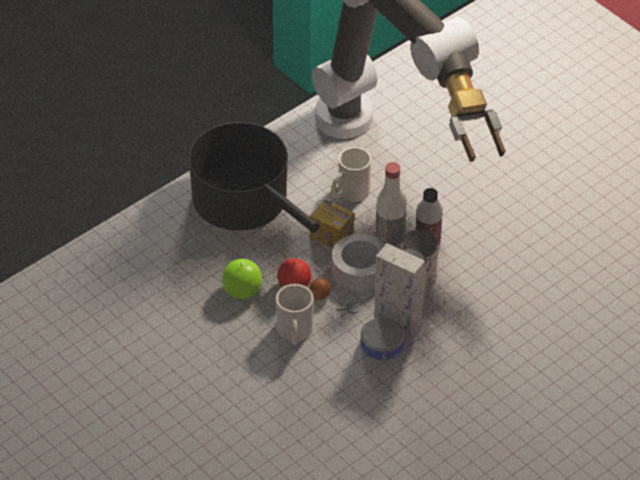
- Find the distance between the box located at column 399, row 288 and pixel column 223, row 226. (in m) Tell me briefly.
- Around 0.45 meters, point to point.
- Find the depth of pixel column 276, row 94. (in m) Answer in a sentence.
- That's 6.22 meters.
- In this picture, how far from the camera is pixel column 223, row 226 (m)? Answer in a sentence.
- It's roughly 4.60 meters from the lens.
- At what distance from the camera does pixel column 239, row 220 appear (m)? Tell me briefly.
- Close to 4.58 meters.
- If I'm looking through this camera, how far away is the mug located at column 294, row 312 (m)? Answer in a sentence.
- It's 4.34 meters away.
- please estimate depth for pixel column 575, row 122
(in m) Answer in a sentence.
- I'd say 4.82 meters.
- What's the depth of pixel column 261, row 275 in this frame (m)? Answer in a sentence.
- The camera is 4.46 meters from pixel column 261, row 275.
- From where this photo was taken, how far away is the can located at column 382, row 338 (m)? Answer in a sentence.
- I'd say 4.37 meters.
